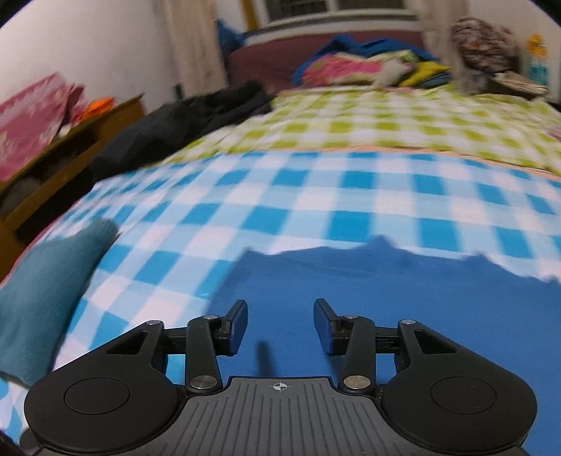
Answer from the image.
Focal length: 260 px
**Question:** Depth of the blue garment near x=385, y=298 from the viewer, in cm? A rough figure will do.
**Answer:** 21cm or so.

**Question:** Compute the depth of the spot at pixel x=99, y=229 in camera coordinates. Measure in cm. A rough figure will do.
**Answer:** 36cm or so.

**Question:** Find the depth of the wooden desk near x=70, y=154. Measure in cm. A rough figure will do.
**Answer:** The camera is 90cm from the wooden desk near x=70, y=154.

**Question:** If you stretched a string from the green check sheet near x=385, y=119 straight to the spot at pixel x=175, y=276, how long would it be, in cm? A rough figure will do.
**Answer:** Best guess: 61cm.

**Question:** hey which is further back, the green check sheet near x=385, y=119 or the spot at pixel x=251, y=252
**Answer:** The green check sheet near x=385, y=119, it's more distant.

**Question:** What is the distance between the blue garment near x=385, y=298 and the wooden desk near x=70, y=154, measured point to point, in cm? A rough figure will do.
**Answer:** They're about 138cm apart.

